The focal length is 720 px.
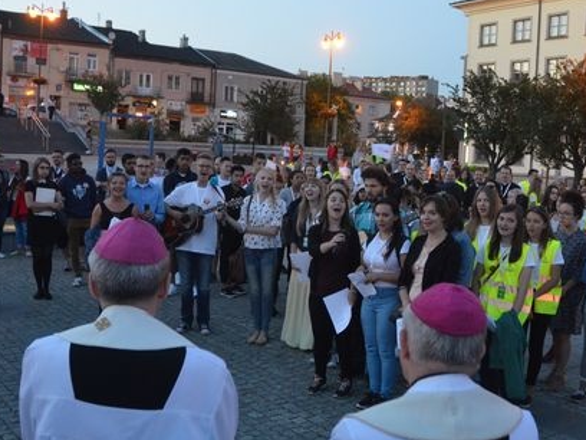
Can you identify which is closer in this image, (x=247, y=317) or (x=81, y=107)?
(x=247, y=317)

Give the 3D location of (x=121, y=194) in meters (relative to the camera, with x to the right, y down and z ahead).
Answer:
(-2.05, -0.30, 8.84)

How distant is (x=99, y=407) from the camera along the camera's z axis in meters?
2.14

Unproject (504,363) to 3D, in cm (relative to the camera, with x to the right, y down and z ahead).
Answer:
(169, 114, 567)

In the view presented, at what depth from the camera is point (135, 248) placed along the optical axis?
2344 mm

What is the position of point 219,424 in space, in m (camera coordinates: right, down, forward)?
(-0.22, 0.62, 2.21)

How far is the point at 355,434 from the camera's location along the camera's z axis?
183 cm

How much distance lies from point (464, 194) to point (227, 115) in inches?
2493

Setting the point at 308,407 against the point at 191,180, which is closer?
the point at 308,407

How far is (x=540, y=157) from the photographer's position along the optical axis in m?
34.6

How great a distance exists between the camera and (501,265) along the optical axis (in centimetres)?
619

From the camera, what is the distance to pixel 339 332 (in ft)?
21.7

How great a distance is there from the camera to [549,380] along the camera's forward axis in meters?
7.06

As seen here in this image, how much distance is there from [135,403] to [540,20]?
57249 mm

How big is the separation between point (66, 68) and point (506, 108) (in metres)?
47.7

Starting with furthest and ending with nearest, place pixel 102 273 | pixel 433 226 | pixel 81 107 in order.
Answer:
pixel 81 107
pixel 433 226
pixel 102 273

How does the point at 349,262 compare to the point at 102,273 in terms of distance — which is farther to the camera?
the point at 349,262

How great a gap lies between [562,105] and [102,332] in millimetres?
34867

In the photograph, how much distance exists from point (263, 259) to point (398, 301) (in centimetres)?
232

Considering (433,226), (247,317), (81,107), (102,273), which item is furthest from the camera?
(81,107)

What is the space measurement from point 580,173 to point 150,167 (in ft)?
96.5

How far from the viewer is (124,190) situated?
29.2ft

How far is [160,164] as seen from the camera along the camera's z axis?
15.6 meters
